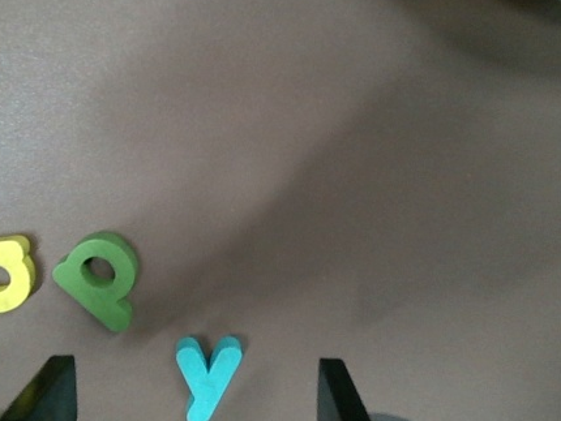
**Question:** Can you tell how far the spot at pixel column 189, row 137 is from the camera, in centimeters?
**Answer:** 16.8 cm

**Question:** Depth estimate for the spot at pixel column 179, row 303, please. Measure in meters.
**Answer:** 0.182 m

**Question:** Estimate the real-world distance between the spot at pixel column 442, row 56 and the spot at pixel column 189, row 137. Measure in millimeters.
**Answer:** 90 mm

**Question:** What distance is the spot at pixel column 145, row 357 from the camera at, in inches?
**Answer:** 7.3 in

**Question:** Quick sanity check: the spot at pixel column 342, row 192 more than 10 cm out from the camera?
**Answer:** yes

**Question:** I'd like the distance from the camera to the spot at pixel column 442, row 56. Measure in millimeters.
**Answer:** 175 mm

